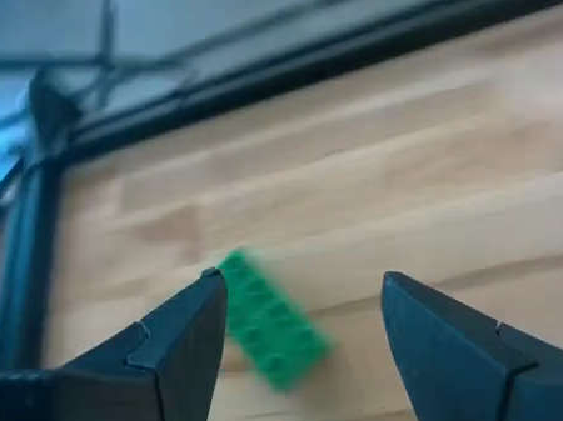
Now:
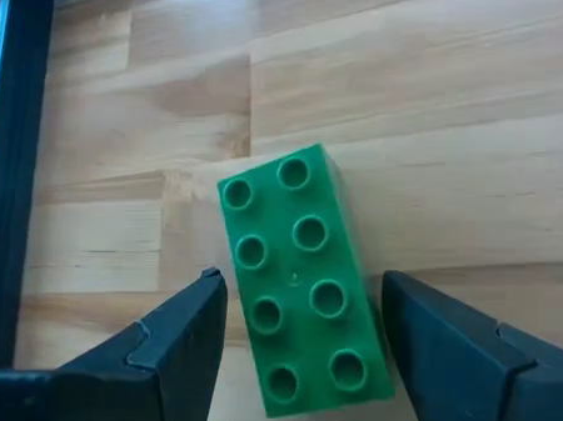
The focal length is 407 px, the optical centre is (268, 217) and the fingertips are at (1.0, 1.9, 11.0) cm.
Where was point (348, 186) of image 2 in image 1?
[271, 267]
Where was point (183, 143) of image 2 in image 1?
[154, 259]
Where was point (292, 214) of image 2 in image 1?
[239, 283]
